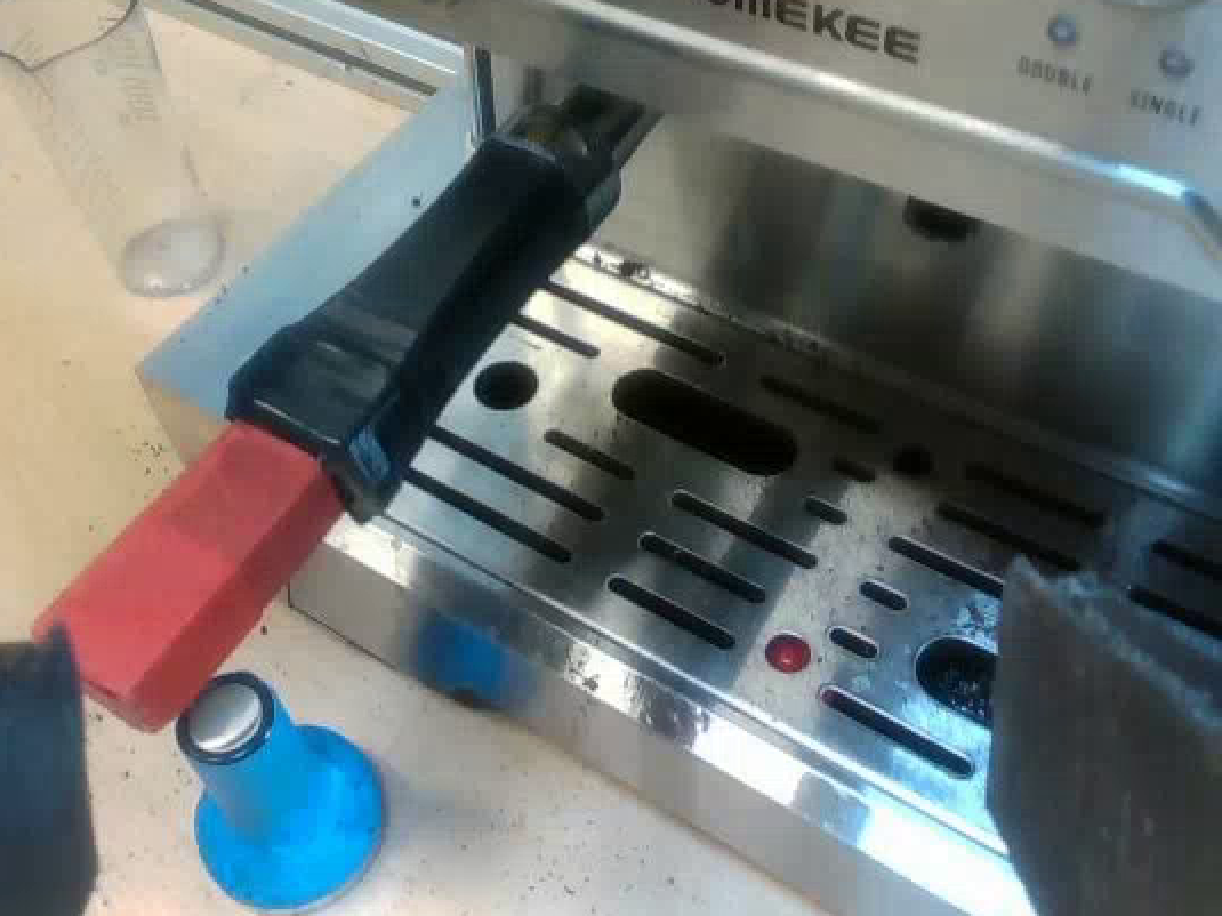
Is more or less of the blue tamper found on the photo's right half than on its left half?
less
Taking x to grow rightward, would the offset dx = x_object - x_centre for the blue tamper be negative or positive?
negative
